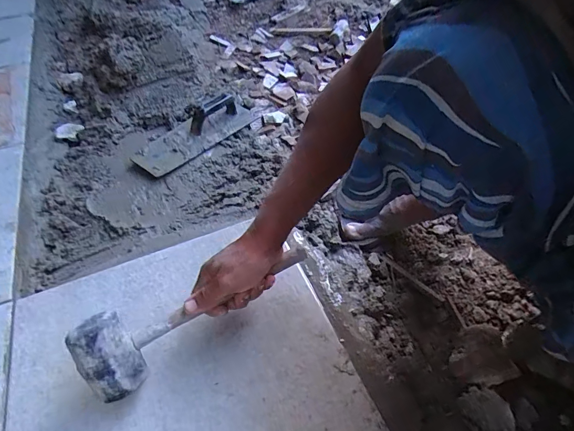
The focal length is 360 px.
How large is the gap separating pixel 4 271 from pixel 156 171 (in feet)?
0.960

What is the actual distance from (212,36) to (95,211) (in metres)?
0.838

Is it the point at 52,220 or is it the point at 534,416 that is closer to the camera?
the point at 534,416

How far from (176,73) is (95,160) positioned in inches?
12.16

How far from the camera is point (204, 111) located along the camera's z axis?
0.776 m

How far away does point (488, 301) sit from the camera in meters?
0.584

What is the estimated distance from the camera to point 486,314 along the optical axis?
0.569 metres

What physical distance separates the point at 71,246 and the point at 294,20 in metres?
1.149

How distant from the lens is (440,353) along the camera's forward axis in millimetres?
527

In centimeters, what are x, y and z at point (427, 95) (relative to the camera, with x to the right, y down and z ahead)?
(8.9, -7.5, 22.7)

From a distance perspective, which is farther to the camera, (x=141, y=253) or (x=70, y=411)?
(x=141, y=253)

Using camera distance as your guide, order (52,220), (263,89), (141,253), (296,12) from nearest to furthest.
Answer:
(141,253) < (52,220) < (263,89) < (296,12)

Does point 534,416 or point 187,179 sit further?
point 187,179

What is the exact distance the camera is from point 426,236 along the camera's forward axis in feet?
2.180

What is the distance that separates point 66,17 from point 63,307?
1.247 meters

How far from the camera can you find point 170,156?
0.742 metres

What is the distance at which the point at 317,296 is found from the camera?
50.5cm

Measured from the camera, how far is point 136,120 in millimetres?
861

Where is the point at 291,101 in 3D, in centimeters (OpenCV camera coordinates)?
(1.1, -30.5, 96.8)

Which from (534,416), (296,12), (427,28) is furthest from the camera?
(296,12)

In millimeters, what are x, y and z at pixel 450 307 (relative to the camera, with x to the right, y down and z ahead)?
(257, 144, 567)

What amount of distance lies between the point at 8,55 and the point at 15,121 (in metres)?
0.375

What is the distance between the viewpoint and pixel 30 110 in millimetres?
863
